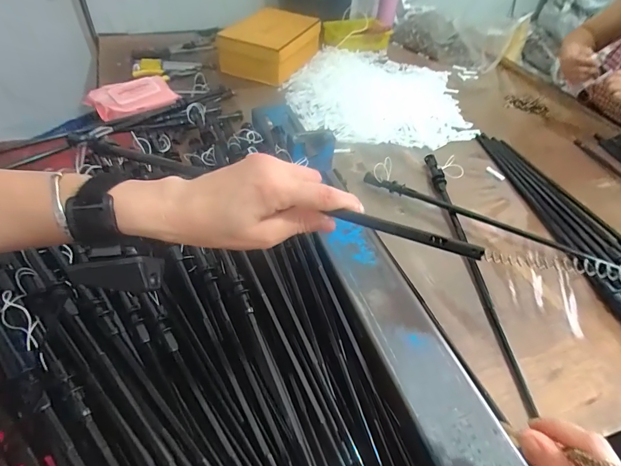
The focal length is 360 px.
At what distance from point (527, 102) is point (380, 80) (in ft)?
1.34

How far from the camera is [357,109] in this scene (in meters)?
1.09

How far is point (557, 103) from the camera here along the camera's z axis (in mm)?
924

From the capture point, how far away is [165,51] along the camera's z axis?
1053 mm

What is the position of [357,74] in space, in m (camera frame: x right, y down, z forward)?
(0.137, -0.460, 1.042)

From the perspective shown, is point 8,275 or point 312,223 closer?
point 312,223

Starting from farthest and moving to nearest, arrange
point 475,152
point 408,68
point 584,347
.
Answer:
point 408,68
point 475,152
point 584,347

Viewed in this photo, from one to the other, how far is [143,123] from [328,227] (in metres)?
0.68

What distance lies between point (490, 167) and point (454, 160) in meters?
0.07

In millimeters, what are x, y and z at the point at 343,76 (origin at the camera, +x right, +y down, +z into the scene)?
(92, -441, 1010)

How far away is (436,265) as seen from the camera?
58.9cm

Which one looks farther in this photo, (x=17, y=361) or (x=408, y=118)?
(x=408, y=118)

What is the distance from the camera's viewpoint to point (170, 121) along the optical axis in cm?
79.3

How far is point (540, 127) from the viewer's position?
956 mm

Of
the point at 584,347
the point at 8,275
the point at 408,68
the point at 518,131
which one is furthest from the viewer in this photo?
the point at 408,68

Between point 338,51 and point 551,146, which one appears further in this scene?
point 338,51

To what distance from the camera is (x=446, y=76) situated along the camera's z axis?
1.09 metres

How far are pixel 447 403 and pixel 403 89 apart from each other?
38.68 inches

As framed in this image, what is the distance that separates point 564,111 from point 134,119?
41.29 inches

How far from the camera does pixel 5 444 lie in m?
0.36

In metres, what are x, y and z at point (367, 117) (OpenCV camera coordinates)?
(0.181, -0.365, 1.138)

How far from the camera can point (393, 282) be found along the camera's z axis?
0.44m

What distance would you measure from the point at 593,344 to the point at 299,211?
0.52m
